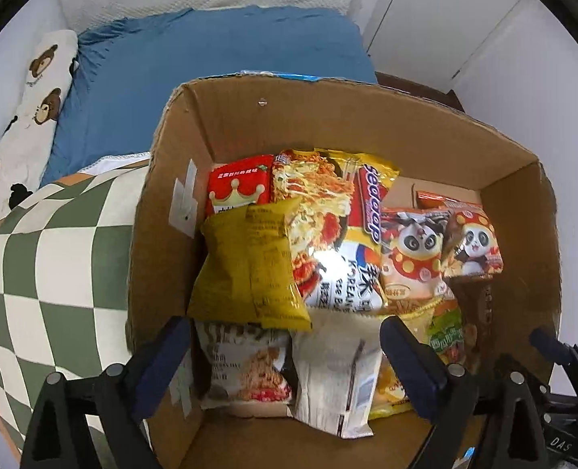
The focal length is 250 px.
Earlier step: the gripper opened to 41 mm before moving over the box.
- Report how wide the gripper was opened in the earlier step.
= 41 mm
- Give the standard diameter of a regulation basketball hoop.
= 18 inches (about 46 cm)
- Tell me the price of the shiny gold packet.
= Can't tell from the photo
- How far away does the white packet at (x=333, y=372) sit from the point where this was shot in cm? Digits only.
= 12.5
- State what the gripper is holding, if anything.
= Nothing, it looks empty
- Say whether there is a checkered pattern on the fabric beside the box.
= Yes, there is
